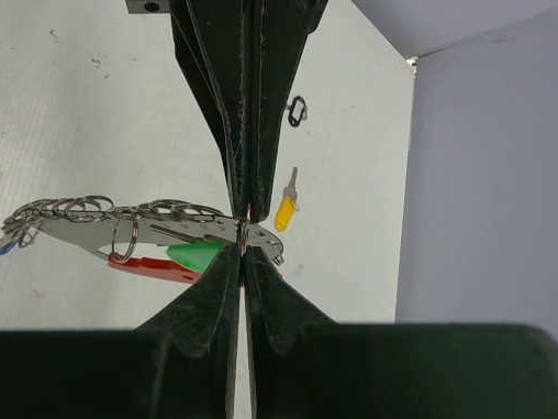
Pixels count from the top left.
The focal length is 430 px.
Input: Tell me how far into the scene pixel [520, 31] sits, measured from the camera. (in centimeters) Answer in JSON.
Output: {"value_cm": 78.5}
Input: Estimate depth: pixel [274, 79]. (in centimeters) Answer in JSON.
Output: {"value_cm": 13.2}
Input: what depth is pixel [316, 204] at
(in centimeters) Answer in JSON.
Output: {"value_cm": 62.0}
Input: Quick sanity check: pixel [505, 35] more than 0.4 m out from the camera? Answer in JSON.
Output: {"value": true}
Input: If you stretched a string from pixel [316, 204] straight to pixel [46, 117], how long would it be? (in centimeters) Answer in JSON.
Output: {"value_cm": 37.3}
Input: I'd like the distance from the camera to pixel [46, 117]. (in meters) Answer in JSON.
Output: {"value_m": 0.355}
